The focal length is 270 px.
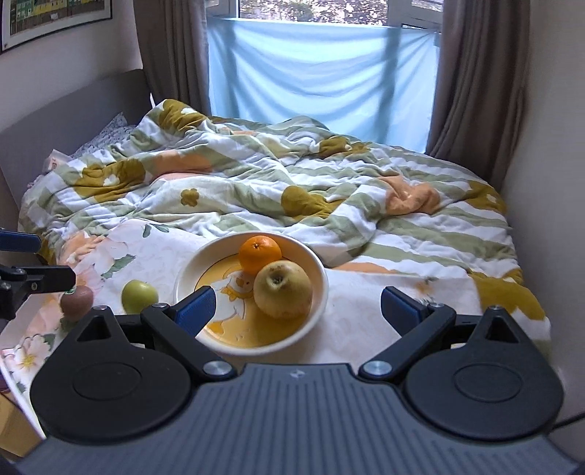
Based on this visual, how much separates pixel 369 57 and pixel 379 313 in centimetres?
131.3

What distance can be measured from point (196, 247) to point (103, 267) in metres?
0.18

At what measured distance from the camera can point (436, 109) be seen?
1.11m

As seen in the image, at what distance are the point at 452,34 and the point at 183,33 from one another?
1.36 m

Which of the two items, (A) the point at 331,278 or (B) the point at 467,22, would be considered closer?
(A) the point at 331,278

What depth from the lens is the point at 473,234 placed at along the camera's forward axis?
70.5 centimetres

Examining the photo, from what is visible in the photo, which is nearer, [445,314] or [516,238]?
[445,314]

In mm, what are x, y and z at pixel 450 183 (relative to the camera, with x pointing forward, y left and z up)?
(902, -581, 155)

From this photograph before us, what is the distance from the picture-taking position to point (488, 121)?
989mm

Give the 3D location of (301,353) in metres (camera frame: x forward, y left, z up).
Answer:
(0.293, -0.006, -0.150)

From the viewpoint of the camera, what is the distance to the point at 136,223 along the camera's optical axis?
0.47 metres

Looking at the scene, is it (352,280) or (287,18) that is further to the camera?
(287,18)

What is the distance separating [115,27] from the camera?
40.52 inches

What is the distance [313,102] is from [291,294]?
1351mm

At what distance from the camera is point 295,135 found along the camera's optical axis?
116.4 cm

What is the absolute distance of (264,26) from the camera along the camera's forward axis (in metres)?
1.21

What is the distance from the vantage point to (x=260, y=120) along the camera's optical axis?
1563 millimetres

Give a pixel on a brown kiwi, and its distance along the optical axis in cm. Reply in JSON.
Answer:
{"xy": [76, 298], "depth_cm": 28.7}
